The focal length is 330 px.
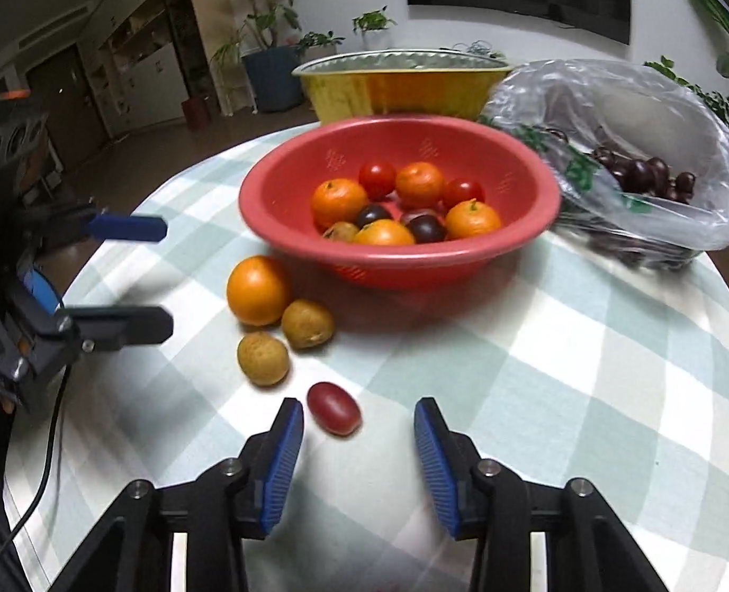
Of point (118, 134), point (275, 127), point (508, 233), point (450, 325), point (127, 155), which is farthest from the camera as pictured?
point (118, 134)

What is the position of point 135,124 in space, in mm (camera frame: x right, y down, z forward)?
(-3090, -2452, 3164)

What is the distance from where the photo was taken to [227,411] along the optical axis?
14.7 centimetres

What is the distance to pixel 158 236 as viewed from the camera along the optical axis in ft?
0.621

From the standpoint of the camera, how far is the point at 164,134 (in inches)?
103.16

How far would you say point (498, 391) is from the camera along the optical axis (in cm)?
14.2

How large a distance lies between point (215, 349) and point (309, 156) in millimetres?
162

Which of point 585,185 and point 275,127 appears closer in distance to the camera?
point 585,185

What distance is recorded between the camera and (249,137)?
1.887 metres

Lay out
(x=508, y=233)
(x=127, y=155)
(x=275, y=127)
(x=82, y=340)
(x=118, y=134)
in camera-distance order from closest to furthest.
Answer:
(x=82, y=340) → (x=508, y=233) → (x=275, y=127) → (x=127, y=155) → (x=118, y=134)

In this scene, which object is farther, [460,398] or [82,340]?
[460,398]

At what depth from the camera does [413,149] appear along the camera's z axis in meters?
0.257

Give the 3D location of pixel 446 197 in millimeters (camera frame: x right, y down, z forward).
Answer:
(59, -71, 221)

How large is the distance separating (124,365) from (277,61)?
2.423 m

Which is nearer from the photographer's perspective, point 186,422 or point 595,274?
point 186,422

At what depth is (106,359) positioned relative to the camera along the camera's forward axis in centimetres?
17.7

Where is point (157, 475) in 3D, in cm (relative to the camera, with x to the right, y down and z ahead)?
(-10.7, 9.0, 12.3)

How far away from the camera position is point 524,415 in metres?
0.132

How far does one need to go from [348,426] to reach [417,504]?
0.149 feet

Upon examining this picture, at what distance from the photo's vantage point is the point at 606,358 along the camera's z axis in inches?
5.69

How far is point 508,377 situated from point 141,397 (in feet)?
0.684

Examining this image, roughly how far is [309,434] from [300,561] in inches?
2.33

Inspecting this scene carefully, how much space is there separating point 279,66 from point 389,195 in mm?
2324
